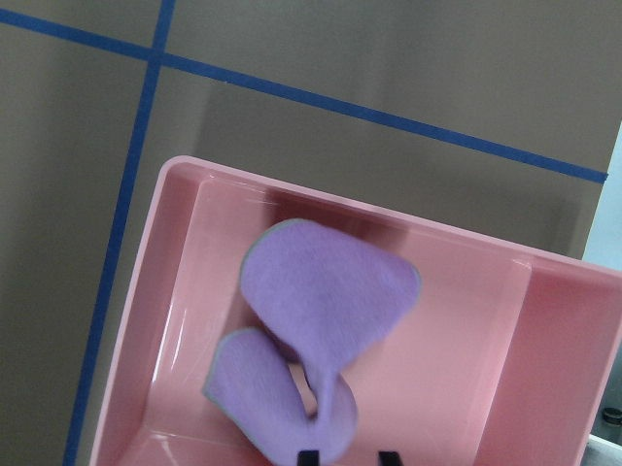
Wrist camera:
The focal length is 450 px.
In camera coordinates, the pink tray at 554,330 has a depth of 361 mm.
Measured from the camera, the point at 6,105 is 346 mm away.
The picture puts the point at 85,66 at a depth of 349 mm.
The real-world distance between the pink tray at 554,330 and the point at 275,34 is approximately 327 mm.
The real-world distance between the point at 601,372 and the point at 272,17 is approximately 358 mm.
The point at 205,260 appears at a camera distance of 370 mm.
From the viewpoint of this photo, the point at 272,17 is 359 mm away.
